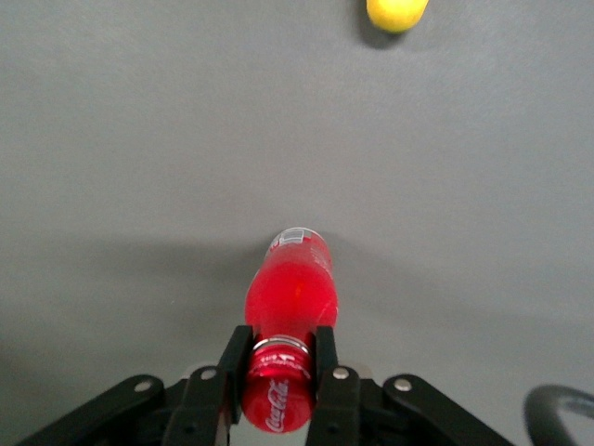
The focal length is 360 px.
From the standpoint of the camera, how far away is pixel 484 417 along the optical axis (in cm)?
37.2

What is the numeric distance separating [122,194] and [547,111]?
0.38 m

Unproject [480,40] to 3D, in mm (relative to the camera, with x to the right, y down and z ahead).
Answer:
(146, -149, 289)

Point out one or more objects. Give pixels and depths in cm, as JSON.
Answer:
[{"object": "coke bottle", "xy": [290, 297], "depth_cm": 16.9}]

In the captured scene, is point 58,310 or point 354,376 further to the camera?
point 58,310

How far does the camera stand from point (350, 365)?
361 millimetres

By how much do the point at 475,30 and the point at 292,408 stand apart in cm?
31.1

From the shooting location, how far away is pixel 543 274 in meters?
0.33

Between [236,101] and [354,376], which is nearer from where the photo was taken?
[354,376]

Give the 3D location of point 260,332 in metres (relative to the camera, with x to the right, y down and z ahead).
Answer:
(-0.017, 0.046, 0.151)

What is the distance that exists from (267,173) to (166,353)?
0.21m

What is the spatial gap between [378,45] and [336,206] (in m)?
0.14

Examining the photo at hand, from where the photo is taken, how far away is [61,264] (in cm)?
34.3

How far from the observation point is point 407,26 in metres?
0.26

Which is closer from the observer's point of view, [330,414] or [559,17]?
[330,414]

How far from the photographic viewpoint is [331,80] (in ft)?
0.98

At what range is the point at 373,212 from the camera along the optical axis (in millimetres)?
324

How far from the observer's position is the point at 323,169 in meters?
0.32
